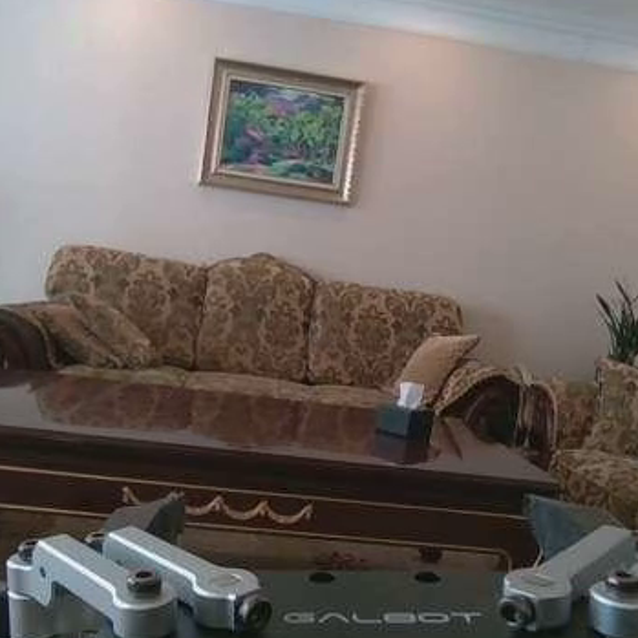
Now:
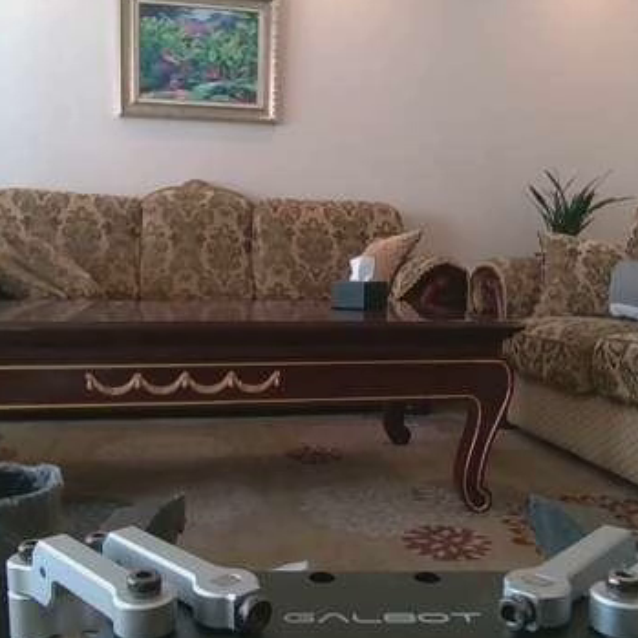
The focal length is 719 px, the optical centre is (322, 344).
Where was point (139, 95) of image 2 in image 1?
[220, 166]
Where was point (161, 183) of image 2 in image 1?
[229, 253]
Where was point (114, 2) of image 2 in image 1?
[207, 77]
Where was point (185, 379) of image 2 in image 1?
[218, 503]
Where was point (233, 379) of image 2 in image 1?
[265, 508]
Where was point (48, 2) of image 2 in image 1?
[145, 72]
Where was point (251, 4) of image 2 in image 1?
[338, 89]
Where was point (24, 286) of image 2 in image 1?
[85, 350]
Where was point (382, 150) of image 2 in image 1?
[451, 242]
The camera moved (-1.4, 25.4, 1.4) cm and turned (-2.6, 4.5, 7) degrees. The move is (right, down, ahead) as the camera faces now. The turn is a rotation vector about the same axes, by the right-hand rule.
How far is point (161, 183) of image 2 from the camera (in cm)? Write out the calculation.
Match in image 1: (229, 253)
Lens distortion: small
With the camera's turn undone = (229, 253) rotated by (2.6, -4.5, -7) degrees = (158, 234)
Disparity in y = 234 - 183 = 51 px
Pixels from centre = 234 - 344 = -110 px
Depth = (focal length * move down - pixels from centre * move ahead) / disparity = (719 * 25.4 - (-110) * 1.4) / 51 = (18262.6 - (-154)) / 51 = 18416.6 / 51 = 361.1 cm
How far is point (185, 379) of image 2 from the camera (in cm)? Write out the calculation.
Match in image 1: (218, 503)
Lens distortion: small
With the camera's turn undone = (218, 503) rotated by (2.6, -4.5, -7) degrees = (179, 486)
Disparity in y = 486 - 379 = 107 px
Pixels from centre = 486 - 344 = 142 px
Depth = (focal length * move down - pixels from centre * move ahead) / disparity = (719 * 25.4 - 142 * 1.4) / 107 = (18262.6 - 198.8) / 107 = 18063.8 / 107 = 168.8 cm
